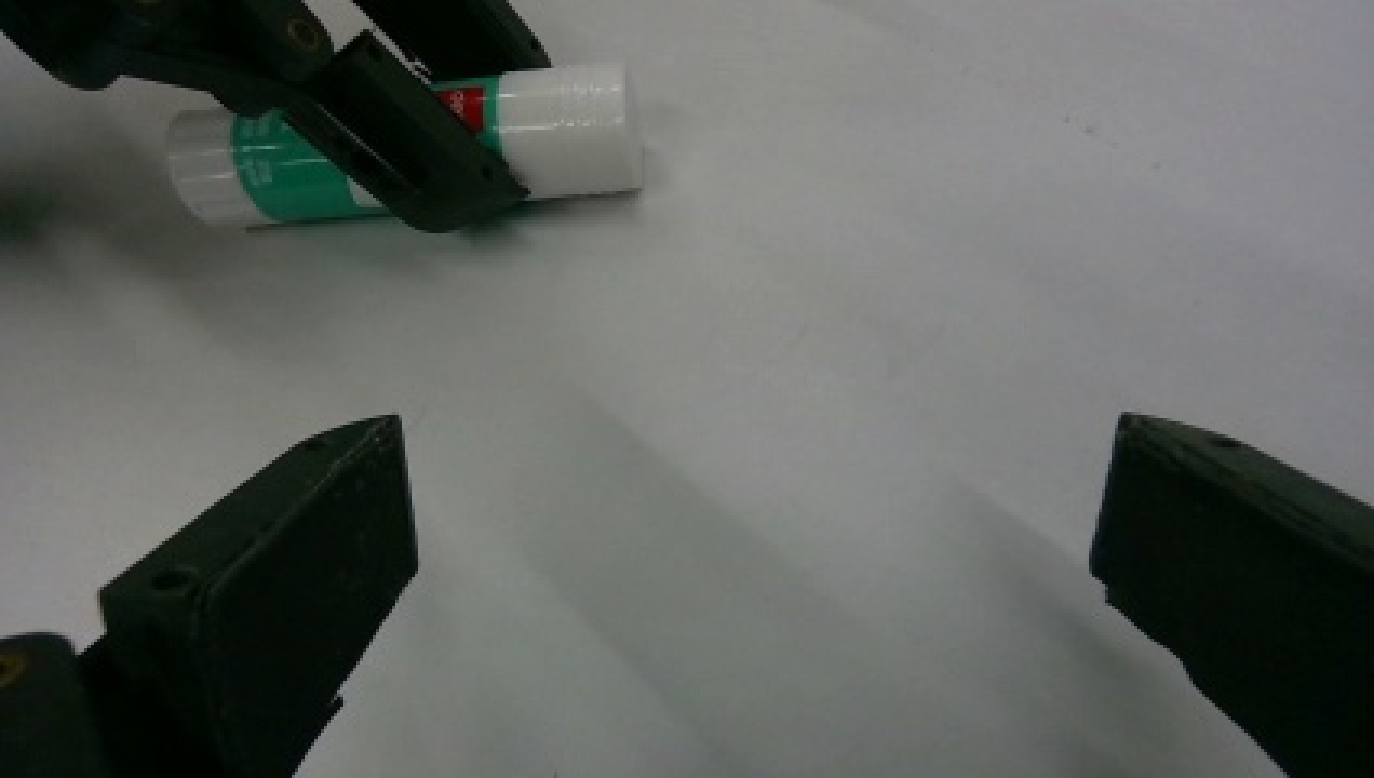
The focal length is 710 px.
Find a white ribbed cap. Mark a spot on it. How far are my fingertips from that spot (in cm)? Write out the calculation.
Where the fingertips would meet: pixel (741, 429), depth ≈ 11.2 cm
White ribbed cap: pixel (565, 121), depth ≈ 13.8 cm
Forward = object depth - fingertip depth = 13.8 - 11.2 = 2.6 cm
Right of the fingertips ≈ -3.2 cm
Down from the fingertips ≈ -5.9 cm
Distance = √(forward² + right² + down²) = √(2.6² + (-3.2)² + (-5.9)²) = 7.2 cm
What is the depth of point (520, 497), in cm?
12.5
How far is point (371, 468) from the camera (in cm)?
7.7
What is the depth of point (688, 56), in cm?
17.5
